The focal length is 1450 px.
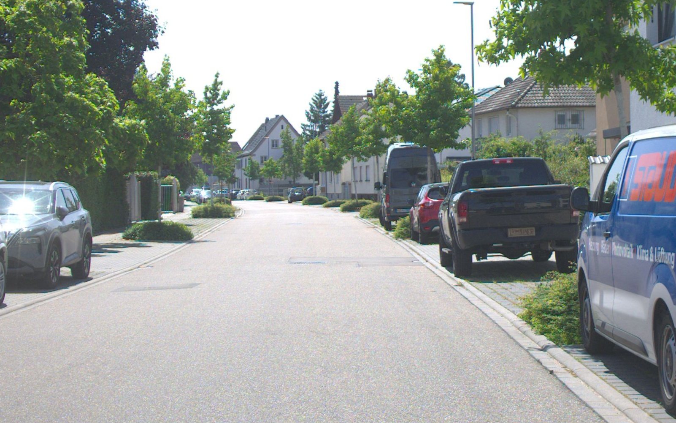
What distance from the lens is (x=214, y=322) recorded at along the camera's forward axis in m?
15.9

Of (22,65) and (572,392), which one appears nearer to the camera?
(572,392)

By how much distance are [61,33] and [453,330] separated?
77.3ft

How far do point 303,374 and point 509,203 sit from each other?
1179 centimetres

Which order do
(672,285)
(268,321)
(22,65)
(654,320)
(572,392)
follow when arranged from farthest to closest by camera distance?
(22,65)
(268,321)
(572,392)
(654,320)
(672,285)

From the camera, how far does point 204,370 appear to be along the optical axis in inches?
468

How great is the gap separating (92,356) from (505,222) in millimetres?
11023

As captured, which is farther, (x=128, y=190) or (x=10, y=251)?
(x=128, y=190)

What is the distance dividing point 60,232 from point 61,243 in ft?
0.66

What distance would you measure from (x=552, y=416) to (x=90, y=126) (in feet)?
88.6

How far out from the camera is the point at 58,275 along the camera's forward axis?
22.7 m

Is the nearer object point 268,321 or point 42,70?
point 268,321

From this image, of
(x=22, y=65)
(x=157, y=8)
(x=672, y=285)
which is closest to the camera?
(x=672, y=285)

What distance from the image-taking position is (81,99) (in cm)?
3786

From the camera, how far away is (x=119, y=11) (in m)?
54.0

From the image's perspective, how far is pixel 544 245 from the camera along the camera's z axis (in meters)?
22.8

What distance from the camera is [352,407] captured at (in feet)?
32.2

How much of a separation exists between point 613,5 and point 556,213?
872 centimetres

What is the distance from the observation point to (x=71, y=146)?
118 ft

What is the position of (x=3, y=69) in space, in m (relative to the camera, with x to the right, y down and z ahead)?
(-8.06, -3.39, 34.88)

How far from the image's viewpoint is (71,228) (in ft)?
76.1

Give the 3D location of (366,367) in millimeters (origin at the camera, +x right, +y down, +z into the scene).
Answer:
(234, 1286, 12037)

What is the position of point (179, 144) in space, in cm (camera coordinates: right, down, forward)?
(-488, -204, 4452)
